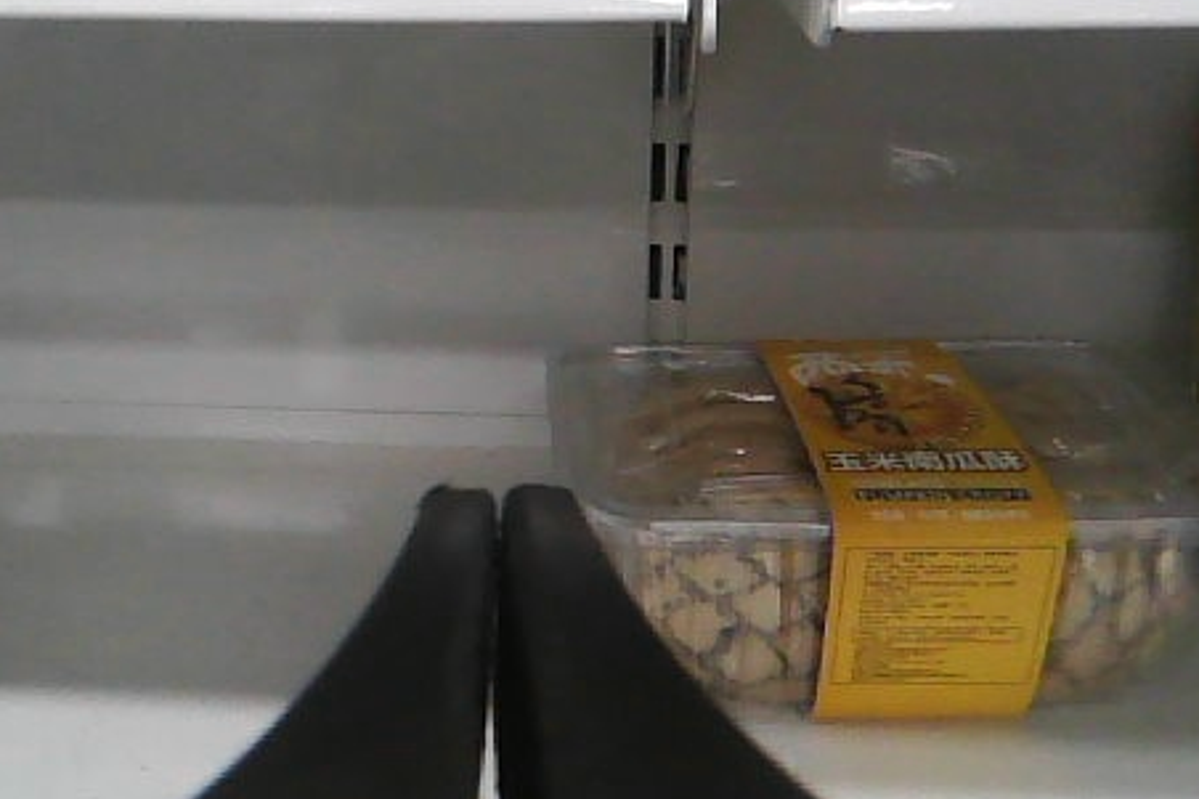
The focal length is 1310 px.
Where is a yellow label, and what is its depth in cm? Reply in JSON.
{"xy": [945, 510], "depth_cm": 41.4}
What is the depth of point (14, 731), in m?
0.47
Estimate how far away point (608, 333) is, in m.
0.64
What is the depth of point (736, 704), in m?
0.46
